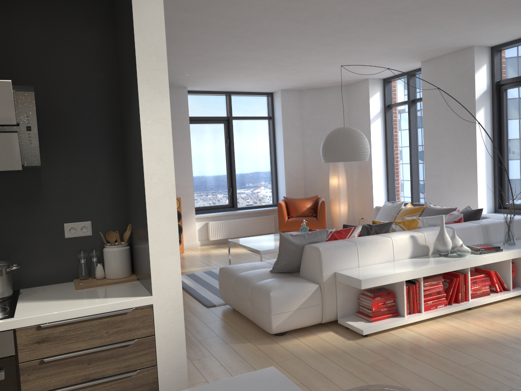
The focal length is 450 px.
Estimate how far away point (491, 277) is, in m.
4.477
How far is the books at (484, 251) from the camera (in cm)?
451.4
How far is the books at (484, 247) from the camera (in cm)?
449.0
